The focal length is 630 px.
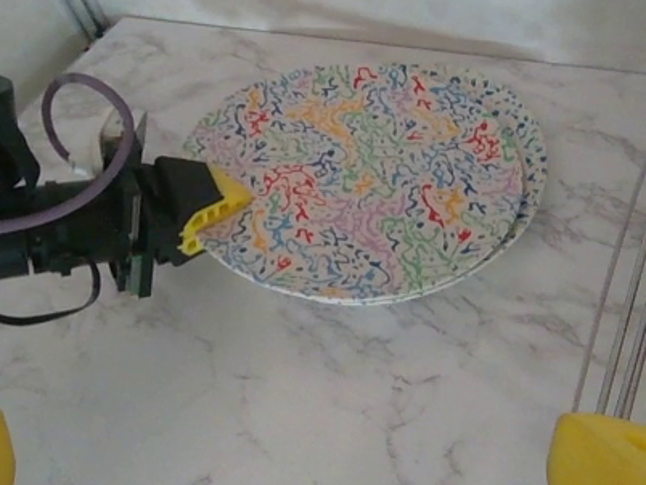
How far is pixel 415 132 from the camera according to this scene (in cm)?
51.2

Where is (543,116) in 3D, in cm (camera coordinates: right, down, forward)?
(17.6, -10.2, 51.3)

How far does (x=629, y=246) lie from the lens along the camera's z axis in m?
0.43

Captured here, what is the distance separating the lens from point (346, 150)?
513mm

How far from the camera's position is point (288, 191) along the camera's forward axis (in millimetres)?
488

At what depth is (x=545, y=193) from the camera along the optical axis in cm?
46.7

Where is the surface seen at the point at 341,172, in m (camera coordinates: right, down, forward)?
(0.014, -0.056, 0.499)

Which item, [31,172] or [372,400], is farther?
[372,400]

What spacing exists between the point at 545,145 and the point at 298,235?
0.626 ft

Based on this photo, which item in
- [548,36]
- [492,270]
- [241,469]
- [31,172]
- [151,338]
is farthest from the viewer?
[548,36]

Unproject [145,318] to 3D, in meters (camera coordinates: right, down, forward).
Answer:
(-0.137, 0.058, 0.482)

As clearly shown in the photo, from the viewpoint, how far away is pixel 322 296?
1.365ft

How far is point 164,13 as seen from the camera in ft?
2.49

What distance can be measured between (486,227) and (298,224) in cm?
13.2

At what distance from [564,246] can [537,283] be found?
1.37 inches

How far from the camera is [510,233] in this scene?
1.410 feet

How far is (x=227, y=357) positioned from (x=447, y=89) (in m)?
0.28

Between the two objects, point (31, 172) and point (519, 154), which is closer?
point (31, 172)

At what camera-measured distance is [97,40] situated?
77.6 centimetres

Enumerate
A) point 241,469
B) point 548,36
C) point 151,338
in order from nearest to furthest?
1. point 241,469
2. point 151,338
3. point 548,36

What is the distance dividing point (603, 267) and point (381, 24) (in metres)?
0.32

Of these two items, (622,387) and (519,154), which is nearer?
(622,387)

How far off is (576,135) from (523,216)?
0.336 ft
